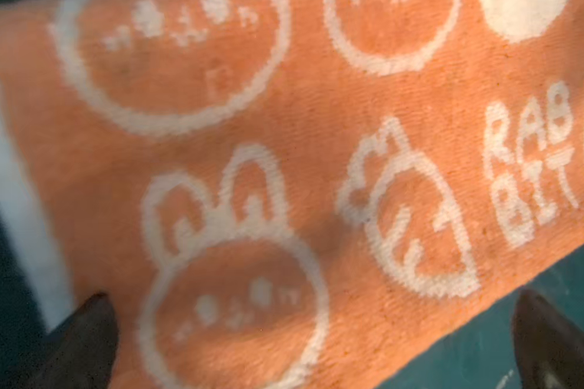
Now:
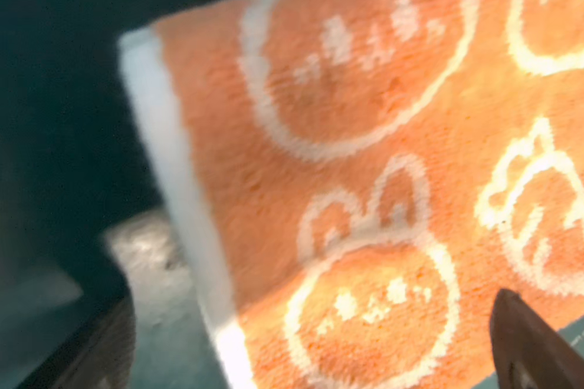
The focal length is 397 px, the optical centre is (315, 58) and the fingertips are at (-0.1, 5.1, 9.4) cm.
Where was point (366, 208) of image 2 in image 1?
[218, 199]
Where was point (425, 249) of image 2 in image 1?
[286, 246]
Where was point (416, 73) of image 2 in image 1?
[237, 56]
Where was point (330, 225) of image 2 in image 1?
[179, 215]
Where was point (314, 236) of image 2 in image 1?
[161, 225]
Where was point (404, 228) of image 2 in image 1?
[262, 223]
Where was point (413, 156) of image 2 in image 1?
[260, 146]
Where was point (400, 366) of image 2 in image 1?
[268, 376]
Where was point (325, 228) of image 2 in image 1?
[173, 217]
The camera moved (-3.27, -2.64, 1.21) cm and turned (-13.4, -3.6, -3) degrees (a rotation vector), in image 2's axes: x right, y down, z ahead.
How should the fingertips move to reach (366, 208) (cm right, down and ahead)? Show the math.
Match in image 1: (218, 199)
Lens distortion: small
Without the rotation = (218, 199) rotated by (13.4, 3.6, 3) degrees = (244, 95)
Shift in x = 244 - 366 = -122 px
Pixels from centre = 244 - 315 = -71 px
Depth = (focal length * move right - pixels from centre * move ahead) / shift = (397 * (-3.27) - (-71) * 1.21) / (-122) = (-1298.19 - (-85.91)) / (-122) = -1212.28 / (-122) = 9.9 cm
Right of the camera: about 1.3 cm
Down from the camera: about 3.5 cm
Offset = (right, down, depth) - fingertips = (1.3, 3.5, 9.9) - (-0.1, 5.1, 9.4) = (1.4, -1.6, 0.5) cm
Between the fingers? maybe
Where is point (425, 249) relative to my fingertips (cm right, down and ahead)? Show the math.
Match in image 1: (286, 246)
Lens distortion: small
Without the rotation = (286, 246) rotated by (13.4, 3.6, 3) degrees = (306, 141)
Shift in x = 306 - 425 = -119 px
Pixels from centre = 306 - 315 = -9 px
Depth = (focal length * move right - pixels from centre * move ahead) / shift = (397 * (-3.27) - (-9) * 1.21) / (-119) = (-1298.19 - (-10.89)) / (-119) = -1287.3 / (-119) = 10.8 cm
Right of the camera: about 3.0 cm
Down from the camera: about 4.8 cm
Offset = (right, down, depth) - fingertips = (3.0, 4.8, 10.8) - (-0.1, 5.1, 9.4) = (3.1, -0.3, 1.4) cm
Between the fingers? maybe
